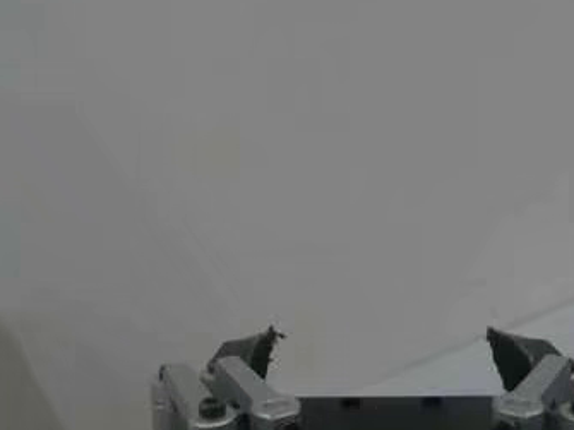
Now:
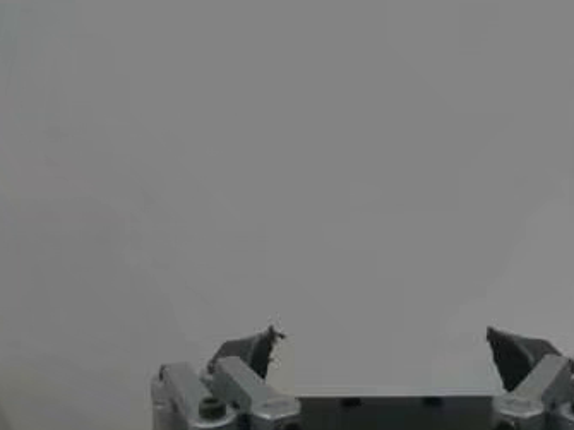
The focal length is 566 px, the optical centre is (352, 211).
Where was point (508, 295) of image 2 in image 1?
[515, 236]
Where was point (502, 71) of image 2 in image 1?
[513, 6]
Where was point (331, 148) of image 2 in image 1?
[339, 86]
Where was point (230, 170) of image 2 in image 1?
[237, 109]
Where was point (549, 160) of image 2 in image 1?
[559, 99]
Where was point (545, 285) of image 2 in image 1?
[553, 225]
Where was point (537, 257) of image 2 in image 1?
[545, 198]
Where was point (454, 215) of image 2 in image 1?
[463, 154]
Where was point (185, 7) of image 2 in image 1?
out of view
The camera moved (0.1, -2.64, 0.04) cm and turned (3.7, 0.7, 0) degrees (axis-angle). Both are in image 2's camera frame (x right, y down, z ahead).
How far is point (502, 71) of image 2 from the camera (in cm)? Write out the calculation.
Same point in image 1: (513, 6)
Lens distortion: small
Without the rotation = (513, 6) rotated by (-3.7, -0.7, 0) degrees = (502, 47)
Shift in y = 47 - 71 = -24 px
Pixels from centre = 47 - 211 = -164 px
Depth = (focal length · move down - pixels from centre · move ahead) / shift = (566 · (-2.64) - (-164) · 0.04) / (-24) = (-1494.24 - (-6.56)) / (-24) = -1487.68 / (-24) = 62.0 cm
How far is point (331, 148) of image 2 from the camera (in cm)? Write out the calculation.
Same point in image 1: (339, 86)
Lens distortion: small
Without the rotation = (339, 86) rotated by (-3.7, -0.7, 0) degrees = (332, 124)
Shift in y = 124 - 148 = -24 px
Pixels from centre = 124 - 211 = -87 px
Depth = (focal length · move down - pixels from centre · move ahead) / shift = (566 · (-2.64) - (-87) · 0.04) / (-24) = (-1494.24 - (-3.48)) / (-24) = -1490.76 / (-24) = 62.1 cm
